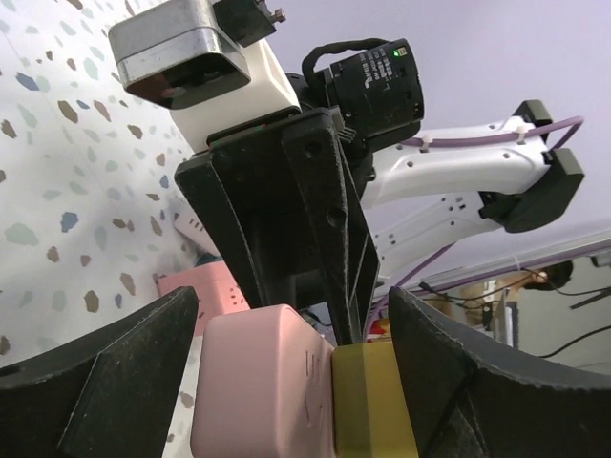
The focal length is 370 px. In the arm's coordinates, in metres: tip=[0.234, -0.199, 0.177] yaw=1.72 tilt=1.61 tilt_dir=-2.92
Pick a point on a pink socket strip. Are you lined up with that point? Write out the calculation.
Pink socket strip: pixel (263, 400)
Where the gripper would land, going straight down: (3, 380)
Error right in the image ≈ -0.024 m (as if seen from straight overhead; perspective puts the point's pixel right of the landing spot)
Error up in the image ≈ -0.052 m
Image right, in the arm's axes = (cos(yaw), sin(yaw)) = (cos(1.72), sin(1.72)) = (-0.149, 0.989)
Image up, in the arm's axes = (-sin(yaw), cos(yaw)) = (-0.989, -0.149)
Move = error right × image right + error up × image up = -0.024 × (-0.149, 0.989) + (-0.052) × (-0.989, -0.149) = (0.055, -0.016) m
Goal = tip + move = (0.234, -0.199) + (0.055, -0.016) = (0.289, -0.215) m
Distance to move = √(0.055² + (-0.016)²) = 0.057 m
Lined up (within 0.02 m)? 0.057 ≥ 0.02, so no
